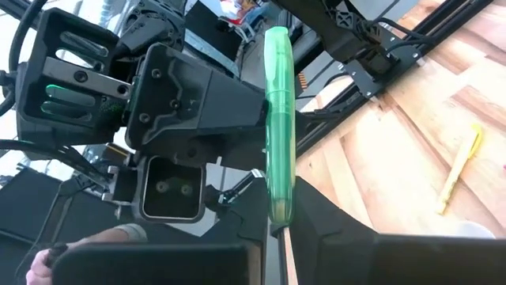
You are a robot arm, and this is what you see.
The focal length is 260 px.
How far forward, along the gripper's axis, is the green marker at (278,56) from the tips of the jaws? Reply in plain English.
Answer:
The remaining forward travel before the fingers are even with the green marker at (278,56) is 0.013 meters.
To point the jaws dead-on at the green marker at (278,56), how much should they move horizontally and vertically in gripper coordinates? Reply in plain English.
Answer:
To center the green marker at (278,56) on the tool axis, the gripper moves 0.001 meters to the right and 0.052 meters up.
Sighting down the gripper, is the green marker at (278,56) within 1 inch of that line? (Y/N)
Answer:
N
